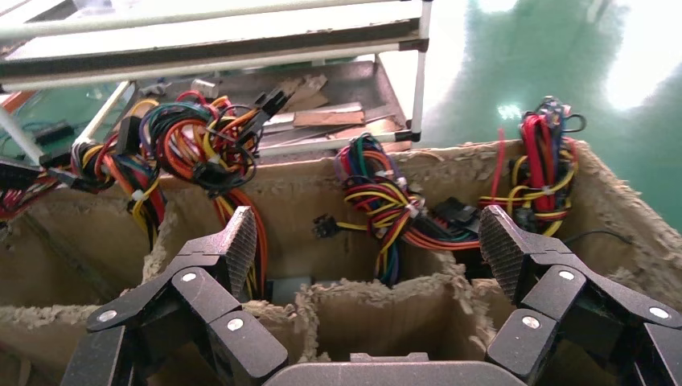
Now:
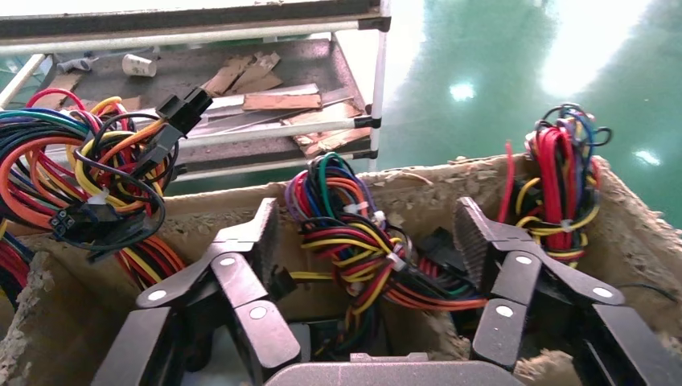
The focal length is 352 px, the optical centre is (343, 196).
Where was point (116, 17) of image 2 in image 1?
[193, 47]
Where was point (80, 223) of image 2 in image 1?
[208, 170]
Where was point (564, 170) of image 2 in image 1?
[544, 148]
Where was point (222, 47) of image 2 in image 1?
[274, 71]
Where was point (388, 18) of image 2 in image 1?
[426, 40]
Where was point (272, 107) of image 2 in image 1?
[319, 123]
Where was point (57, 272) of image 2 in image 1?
[179, 215]
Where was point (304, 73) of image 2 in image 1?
[349, 93]
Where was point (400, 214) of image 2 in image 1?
[420, 184]
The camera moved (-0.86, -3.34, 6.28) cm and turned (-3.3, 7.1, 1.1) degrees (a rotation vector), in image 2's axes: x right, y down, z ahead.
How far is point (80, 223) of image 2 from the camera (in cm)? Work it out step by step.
In image 1: (208, 170)
Lens distortion: small
Without the rotation = (208, 170) rotated by (3.3, -7.1, -1.1) degrees = (153, 151)
Disparity in x = 153 − 80 = 73 px
Pixels from centre = 153 − 343 = -190 px
Depth = (focal length × move right − pixels from centre × move ahead) / disparity = (352 × (-0.86) − (-190) × 6.28) / 73 = (-302.72 − (-1193.2)) / 73 = 890.48 / 73 = 12.2 cm
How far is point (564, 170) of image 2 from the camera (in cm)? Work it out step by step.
In image 1: (544, 148)
Lens distortion: small
Without the rotation = (544, 148) rotated by (3.3, -7.1, -1.1) degrees = (490, 127)
Disparity in x = 490 − 564 = -74 px
Pixels from centre = 490 − 343 = 147 px
Depth = (focal length × move right − pixels from centre × move ahead) / disparity = (352 × (-0.86) − 147 × 6.28) / (-74) = (-302.72 − 923.16) / (-74) = -1225.88 / (-74) = 16.6 cm
